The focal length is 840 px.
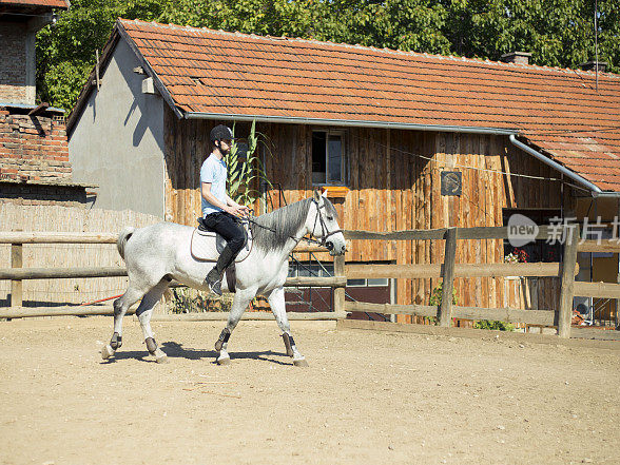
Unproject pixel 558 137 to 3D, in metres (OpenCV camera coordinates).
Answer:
(5.89, -2.25, 19.79)

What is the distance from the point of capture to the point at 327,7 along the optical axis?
117 feet

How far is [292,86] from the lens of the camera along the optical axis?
1873 cm

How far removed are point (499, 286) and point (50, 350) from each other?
11.5m

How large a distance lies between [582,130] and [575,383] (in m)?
13.8

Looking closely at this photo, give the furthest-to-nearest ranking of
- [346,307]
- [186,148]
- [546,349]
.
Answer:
[186,148], [346,307], [546,349]

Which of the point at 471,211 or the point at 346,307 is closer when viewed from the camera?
the point at 346,307

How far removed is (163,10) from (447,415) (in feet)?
103

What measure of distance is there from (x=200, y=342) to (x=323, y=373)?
3.46 meters

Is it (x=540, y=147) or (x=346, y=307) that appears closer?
(x=346, y=307)

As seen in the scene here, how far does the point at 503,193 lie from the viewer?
19.5 m

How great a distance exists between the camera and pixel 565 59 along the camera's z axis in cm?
3222

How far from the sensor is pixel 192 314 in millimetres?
13393

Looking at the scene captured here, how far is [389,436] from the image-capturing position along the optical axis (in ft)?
19.9

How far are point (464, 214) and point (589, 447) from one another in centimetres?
1354

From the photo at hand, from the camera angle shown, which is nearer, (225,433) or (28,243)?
(225,433)

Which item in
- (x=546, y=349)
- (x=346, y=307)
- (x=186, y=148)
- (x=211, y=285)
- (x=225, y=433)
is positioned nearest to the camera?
(x=225, y=433)

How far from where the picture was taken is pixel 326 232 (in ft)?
30.6

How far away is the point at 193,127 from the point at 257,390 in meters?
10.6

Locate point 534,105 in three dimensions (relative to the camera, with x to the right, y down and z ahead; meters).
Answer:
(5.73, -3.24, 21.35)

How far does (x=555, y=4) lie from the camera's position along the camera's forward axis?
31.7 metres

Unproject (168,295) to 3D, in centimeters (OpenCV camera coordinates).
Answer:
(-242, 108, 1431)

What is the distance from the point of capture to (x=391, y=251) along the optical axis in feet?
62.1
